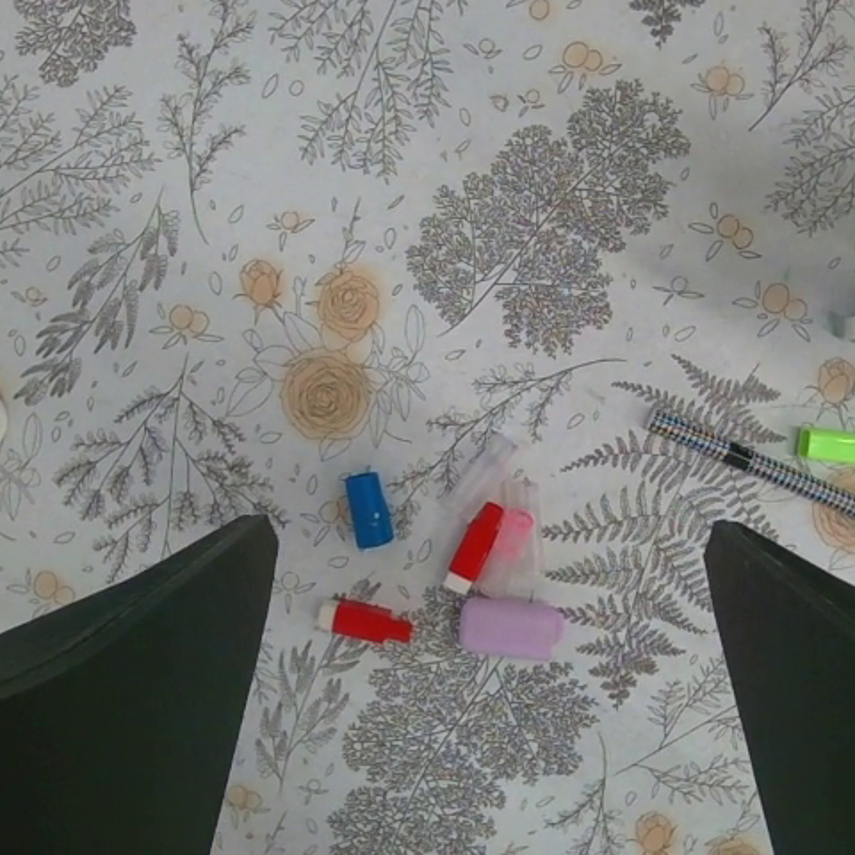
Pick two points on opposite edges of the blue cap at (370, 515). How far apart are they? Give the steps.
True span ~ 3.1 cm
Edge pixels: (361, 475), (377, 546)
Span in the image = sqrt((377 - 361)**2 + (546 - 475)**2) = 73 px
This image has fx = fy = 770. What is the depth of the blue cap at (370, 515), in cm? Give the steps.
Depth = focal length * true span / span in the image = 770 * 3.1 / 73 = 32.7 cm
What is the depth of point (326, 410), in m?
0.336
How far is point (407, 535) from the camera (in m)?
0.340
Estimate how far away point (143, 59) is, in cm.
32.4
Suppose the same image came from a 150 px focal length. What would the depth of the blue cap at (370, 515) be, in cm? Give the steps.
Depth = focal length * true span / span in the image = 150 * 3.1 / 73 = 6.4 cm
